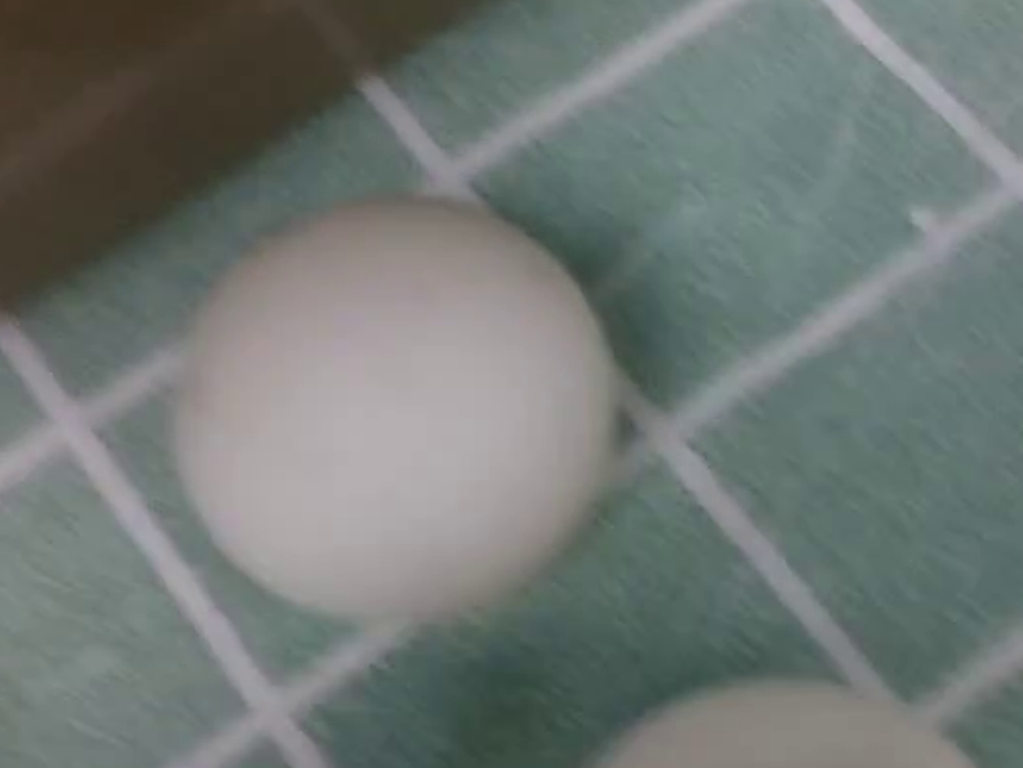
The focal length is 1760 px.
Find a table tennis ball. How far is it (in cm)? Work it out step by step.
Pixel: (396, 400)
Opposite edges: (174, 409), (614, 409)
Size in pixels = 614 − 174 = 440 px
Actual size ≈ 4.0 cm
Distance = focal length × actual size / size in pixels = 1760 × 4.0 / 440 = 16.0 cm
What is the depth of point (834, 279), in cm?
19.1
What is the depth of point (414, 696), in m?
0.176
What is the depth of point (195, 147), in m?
0.181
